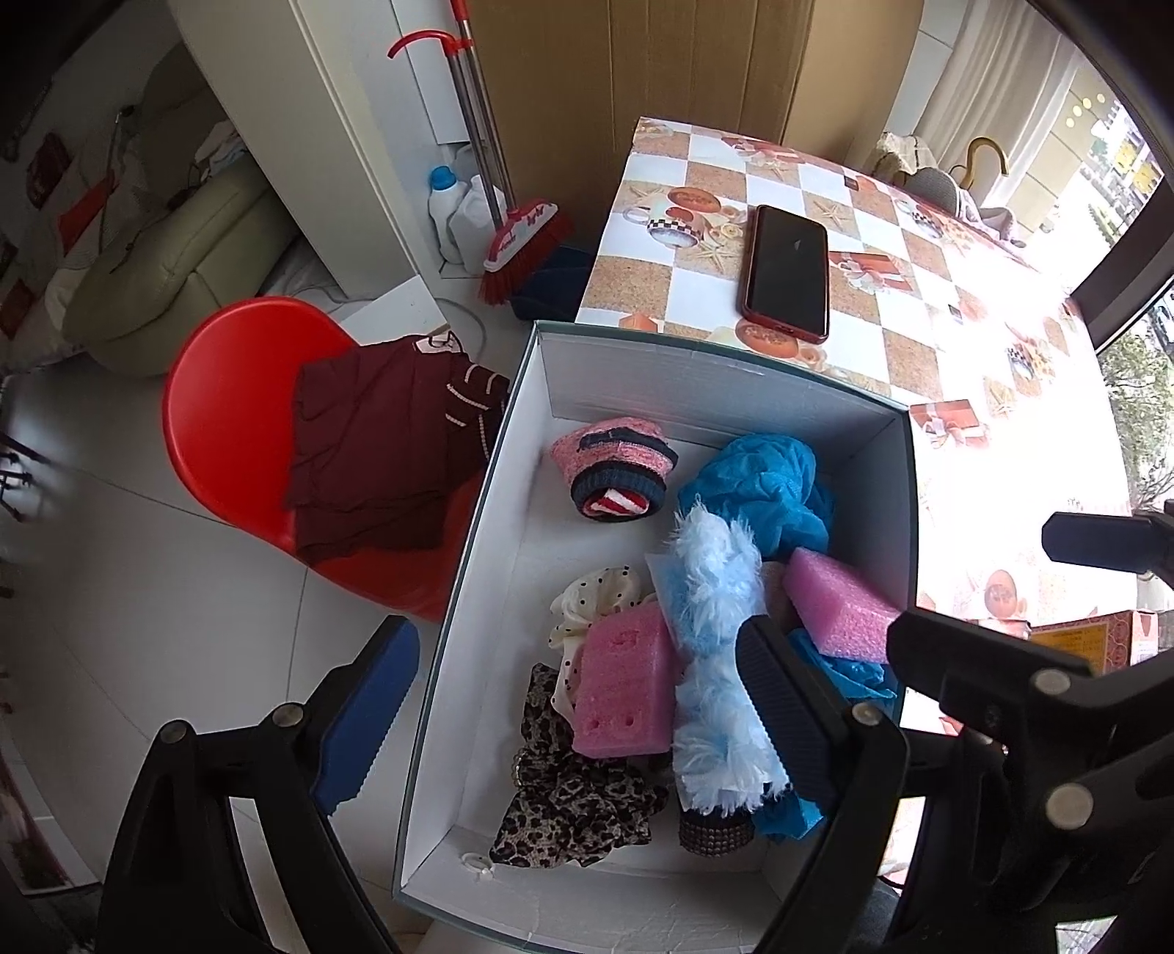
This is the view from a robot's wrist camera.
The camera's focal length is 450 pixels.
A list sorted from nearest to farthest from the camera puts the red-cased phone at pixel x=786, y=272 before the pink sponge at pixel x=624, y=683. Is that order correct or wrong?
1) wrong
2) correct
Answer: 1)
If a hand at the photo's centre retreats from the dark red garment at pixel x=382, y=448, does it go right or left?
1) left
2) right
Answer: 2)
Should the photographer's focus distance for the red-cased phone at pixel x=786, y=272 be set farther or nearer compared with that for the pink sponge at pixel x=624, y=683?
1) farther
2) nearer
Answer: 1)
If the camera rolled a full turn around its lens axis, which side of the image would the dark red garment at pixel x=382, y=448 be on, right or left?
1) right
2) left
Answer: 2)
With sorted(objs, key=lambda o: -o.x), would the red chair at pixel x=228, y=412 appear before or after a detection at the image's centre column?
1) before
2) after
Answer: 2)
Which direction would be a mistaken instruction for sliding from the pink foam block at pixel x=837, y=610 over to the pink sponge at pixel x=624, y=683 in this image, left or right?
1) left
2) right
Answer: 2)
